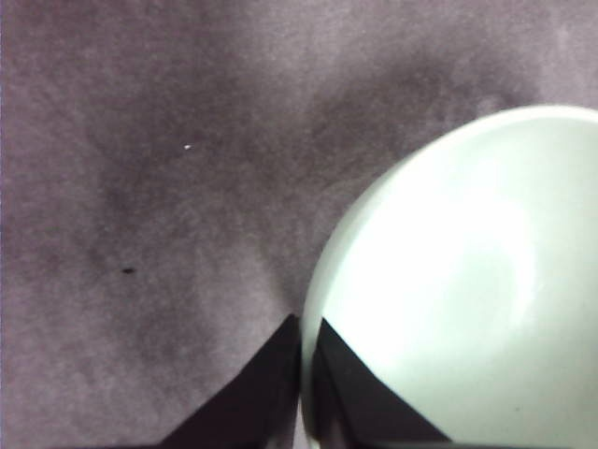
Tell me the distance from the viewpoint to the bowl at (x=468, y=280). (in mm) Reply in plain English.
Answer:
The camera is 172 mm from the bowl at (x=468, y=280).
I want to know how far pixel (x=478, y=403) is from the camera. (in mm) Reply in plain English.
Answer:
Close to 166 mm.
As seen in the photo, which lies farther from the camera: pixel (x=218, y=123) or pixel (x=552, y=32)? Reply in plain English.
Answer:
Pixel (x=552, y=32) is further.
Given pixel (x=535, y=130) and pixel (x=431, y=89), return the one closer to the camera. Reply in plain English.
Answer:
Closer: pixel (x=535, y=130)
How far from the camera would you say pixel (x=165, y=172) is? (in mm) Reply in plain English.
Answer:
It's about 148 mm away.
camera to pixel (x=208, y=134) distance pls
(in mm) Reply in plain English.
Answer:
Pixel (x=208, y=134) sits about 151 mm away.
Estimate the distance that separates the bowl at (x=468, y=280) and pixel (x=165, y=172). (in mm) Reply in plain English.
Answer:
Roughly 124 mm.
